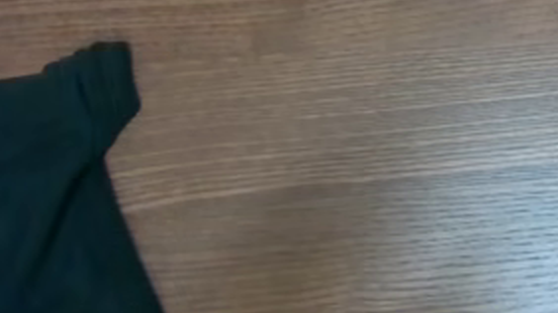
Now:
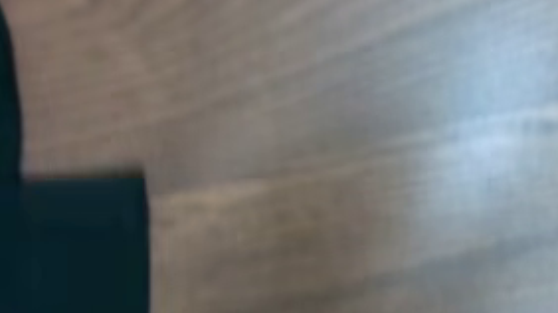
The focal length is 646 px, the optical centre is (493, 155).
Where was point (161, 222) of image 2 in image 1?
out of view
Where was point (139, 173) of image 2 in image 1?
out of view
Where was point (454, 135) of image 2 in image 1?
out of view
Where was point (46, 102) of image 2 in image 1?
out of view
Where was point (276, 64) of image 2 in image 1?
out of view
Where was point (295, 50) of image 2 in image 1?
out of view
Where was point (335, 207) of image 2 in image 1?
out of view
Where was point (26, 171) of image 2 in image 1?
out of view
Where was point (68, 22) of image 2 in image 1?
out of view
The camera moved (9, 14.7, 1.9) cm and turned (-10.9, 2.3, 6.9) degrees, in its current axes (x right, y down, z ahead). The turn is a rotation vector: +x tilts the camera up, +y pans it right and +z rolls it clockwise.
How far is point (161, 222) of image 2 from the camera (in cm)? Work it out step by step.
In image 1: out of view, so can't triangulate
Depth ≈ 35.4 cm
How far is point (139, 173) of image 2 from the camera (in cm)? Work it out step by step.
In image 1: out of view, so can't triangulate
Depth ≈ 35.2 cm
